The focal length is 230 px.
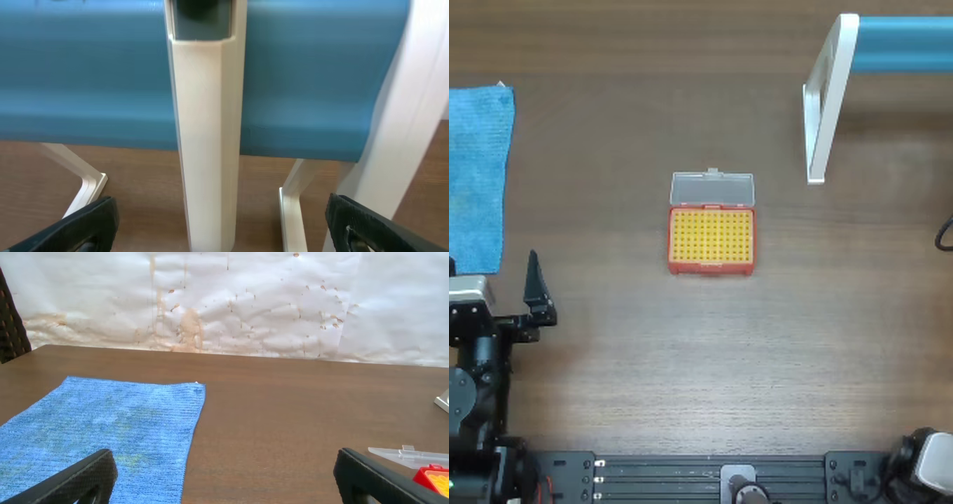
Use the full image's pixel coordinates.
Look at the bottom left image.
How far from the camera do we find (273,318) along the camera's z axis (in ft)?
1.903

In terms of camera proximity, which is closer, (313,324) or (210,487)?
(210,487)

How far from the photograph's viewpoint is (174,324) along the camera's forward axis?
0.604m

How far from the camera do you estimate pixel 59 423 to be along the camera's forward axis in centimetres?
35.9

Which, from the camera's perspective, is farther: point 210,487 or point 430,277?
point 430,277

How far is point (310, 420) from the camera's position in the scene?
392mm

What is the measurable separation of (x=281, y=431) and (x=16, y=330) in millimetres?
750

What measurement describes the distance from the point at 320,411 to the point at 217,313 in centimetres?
34.1

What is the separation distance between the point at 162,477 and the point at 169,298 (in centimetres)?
44.3

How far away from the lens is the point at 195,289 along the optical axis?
56.3 cm

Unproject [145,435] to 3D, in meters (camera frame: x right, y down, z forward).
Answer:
(-0.112, 0.086, 0.343)

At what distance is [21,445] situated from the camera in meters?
0.317

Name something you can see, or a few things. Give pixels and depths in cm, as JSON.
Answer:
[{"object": "box", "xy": [435, 478], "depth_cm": 24.2}]

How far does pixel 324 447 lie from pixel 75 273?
0.672 m

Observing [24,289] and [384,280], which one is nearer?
[384,280]

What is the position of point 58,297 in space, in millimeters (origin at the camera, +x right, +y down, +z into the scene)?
(-424, -214, 593)

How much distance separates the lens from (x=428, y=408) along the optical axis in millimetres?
435

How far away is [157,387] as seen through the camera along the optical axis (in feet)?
1.527
